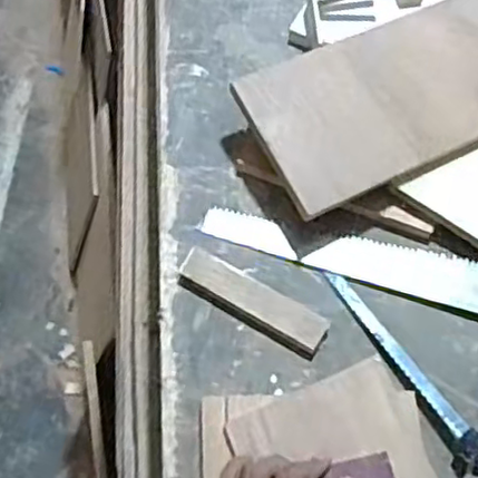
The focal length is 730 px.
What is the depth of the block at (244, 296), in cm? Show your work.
Edges: (182, 261), (321, 342)
Physical span ≈ 15.1 cm
Span in the image = √((321 − 182)² + (342 − 261)²) = 161 px
Depth = focal length × physical span ÷ span in the image = 730 × 15.1 ÷ 161 = 68.5 cm
